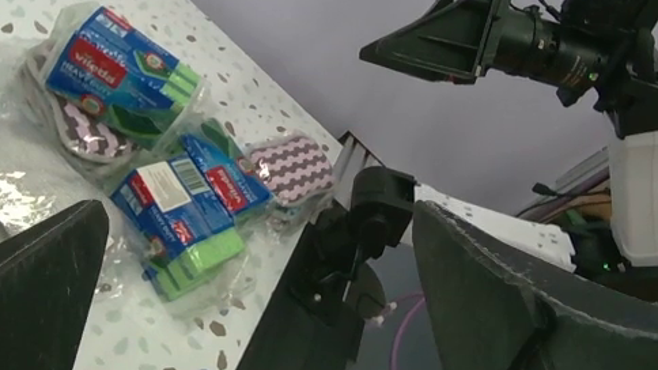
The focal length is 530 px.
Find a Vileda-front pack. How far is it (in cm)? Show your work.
Location: (104, 64)
Edge pixels: (52, 33), (183, 112)
Apparent span = sqrt((183 - 52)^2 + (112 - 33)^2) = 153 px
Physical span ≈ 14.1 cm
Depth = focal length * physical span / apparent span = 530 * 14.1 / 153 = 48.8 cm
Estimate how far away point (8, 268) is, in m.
0.094
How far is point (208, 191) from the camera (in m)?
0.536
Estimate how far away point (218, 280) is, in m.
0.549
